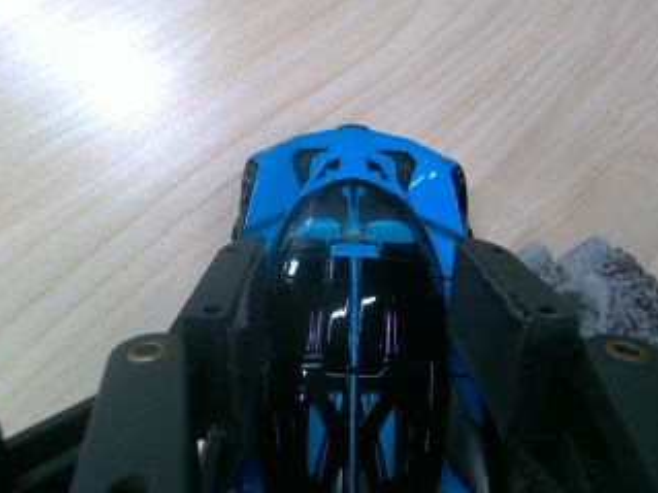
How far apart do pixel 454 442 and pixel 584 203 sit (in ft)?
0.38

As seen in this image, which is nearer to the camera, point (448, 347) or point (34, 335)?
point (448, 347)

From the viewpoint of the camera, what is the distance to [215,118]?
0.18 m

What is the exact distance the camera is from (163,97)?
183 millimetres

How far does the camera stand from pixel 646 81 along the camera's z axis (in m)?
0.20

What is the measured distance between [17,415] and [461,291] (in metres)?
0.12

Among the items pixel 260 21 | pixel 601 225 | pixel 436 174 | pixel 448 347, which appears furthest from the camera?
pixel 260 21

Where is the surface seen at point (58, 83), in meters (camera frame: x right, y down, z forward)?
(-0.114, -0.069, 0.185)

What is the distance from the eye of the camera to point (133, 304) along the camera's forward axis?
13.6 centimetres

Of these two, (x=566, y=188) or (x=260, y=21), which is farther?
(x=260, y=21)

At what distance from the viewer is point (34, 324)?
0.13 m

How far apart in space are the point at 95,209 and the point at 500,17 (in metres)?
0.20

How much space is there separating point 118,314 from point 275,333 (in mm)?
68

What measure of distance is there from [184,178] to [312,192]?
0.219 feet

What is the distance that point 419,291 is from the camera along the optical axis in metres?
0.10

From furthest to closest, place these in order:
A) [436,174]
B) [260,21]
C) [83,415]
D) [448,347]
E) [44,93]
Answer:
[260,21] → [44,93] → [436,174] → [448,347] → [83,415]

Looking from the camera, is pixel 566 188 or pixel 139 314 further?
pixel 566 188

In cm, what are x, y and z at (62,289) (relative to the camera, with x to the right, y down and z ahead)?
(-8.3, 1.4, 13.7)

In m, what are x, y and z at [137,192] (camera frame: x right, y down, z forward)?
(-0.068, -0.019, 0.158)

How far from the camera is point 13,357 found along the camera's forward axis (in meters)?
0.13

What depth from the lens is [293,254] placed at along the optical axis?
0.10 meters

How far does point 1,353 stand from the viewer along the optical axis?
0.13m

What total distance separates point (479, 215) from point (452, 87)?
6.7 centimetres
